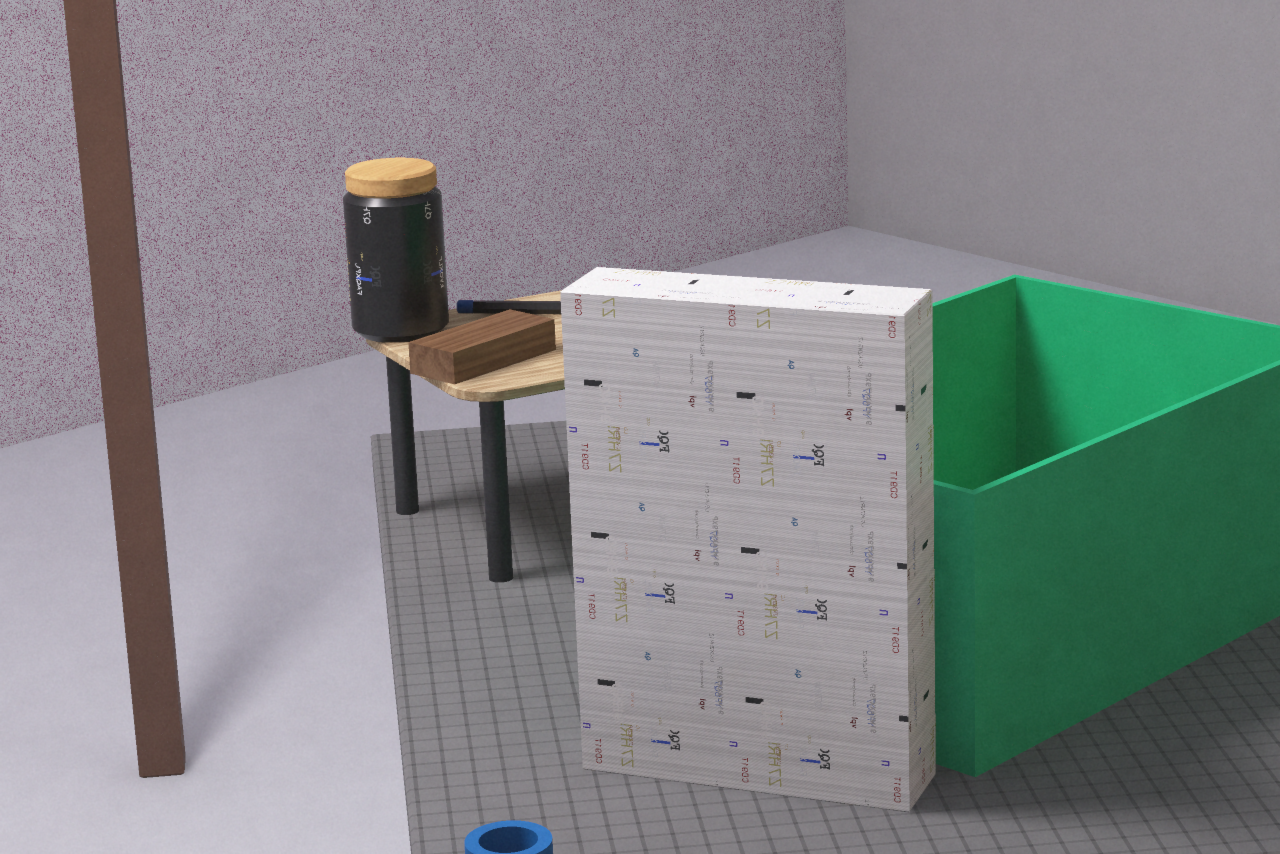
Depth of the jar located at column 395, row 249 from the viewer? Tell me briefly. About 6.7ft from the camera.
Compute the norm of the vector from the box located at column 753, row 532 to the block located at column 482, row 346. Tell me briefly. It comes to 1.3ft.
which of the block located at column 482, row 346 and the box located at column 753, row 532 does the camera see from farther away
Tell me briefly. The block, by depth.
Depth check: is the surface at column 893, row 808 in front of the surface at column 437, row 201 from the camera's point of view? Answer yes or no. Yes
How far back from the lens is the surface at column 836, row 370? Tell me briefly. I'd say 5.2ft.
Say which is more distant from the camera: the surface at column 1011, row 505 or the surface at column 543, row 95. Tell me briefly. That would be the surface at column 543, row 95.
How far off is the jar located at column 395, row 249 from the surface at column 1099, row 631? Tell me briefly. About 1.9ft.
